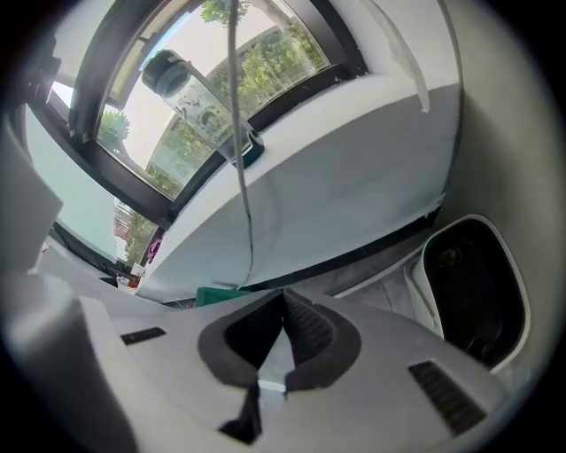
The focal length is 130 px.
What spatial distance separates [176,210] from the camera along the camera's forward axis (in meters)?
0.518

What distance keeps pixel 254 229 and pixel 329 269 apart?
0.292 metres

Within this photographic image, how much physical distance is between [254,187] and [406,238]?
423 mm

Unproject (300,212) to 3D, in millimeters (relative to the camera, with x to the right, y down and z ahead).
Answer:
(27, -22, 201)

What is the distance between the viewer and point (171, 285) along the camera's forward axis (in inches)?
17.88

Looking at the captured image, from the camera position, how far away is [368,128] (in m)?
0.110

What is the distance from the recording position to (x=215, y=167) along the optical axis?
404mm

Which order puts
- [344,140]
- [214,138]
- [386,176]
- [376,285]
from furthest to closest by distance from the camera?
1. [376,285]
2. [214,138]
3. [386,176]
4. [344,140]

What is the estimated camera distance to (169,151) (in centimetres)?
41.4

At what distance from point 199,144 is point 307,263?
580 mm

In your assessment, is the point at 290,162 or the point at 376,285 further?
the point at 376,285

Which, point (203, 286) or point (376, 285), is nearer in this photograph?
point (376, 285)

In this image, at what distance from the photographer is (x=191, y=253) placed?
0.275m

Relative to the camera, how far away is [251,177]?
0.564 ft

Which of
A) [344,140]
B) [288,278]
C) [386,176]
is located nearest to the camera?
[344,140]

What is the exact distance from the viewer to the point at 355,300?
0.328m

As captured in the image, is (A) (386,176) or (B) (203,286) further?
(B) (203,286)

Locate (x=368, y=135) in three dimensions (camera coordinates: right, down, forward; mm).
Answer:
(94, -100, 115)

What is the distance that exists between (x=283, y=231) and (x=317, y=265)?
20.5 cm

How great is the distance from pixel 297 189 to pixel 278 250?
0.492 ft

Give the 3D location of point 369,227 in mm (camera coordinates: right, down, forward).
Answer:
(177, 2, 246)

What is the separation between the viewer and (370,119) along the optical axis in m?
0.102

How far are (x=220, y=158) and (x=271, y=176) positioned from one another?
336 millimetres
